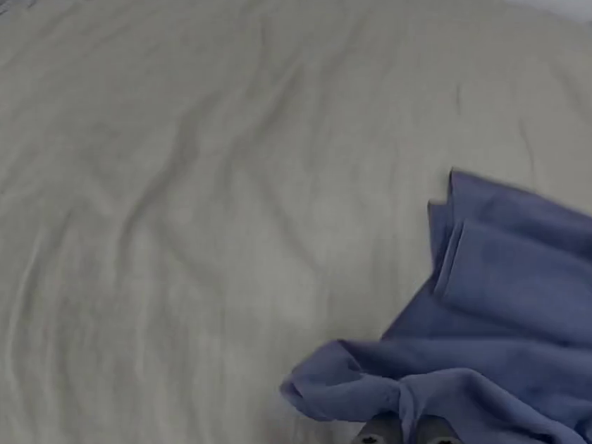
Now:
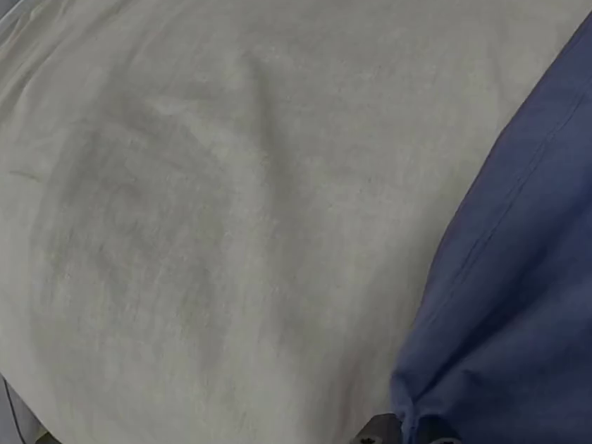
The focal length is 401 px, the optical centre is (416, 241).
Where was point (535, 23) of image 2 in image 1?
[84, 224]
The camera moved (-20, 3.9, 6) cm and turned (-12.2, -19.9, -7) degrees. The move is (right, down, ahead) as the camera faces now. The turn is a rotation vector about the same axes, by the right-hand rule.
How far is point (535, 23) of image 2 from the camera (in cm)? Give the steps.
Match in image 1: (84, 224)
Lens distortion: too large to triangulate
Depth by eye ≈ 19.9 cm
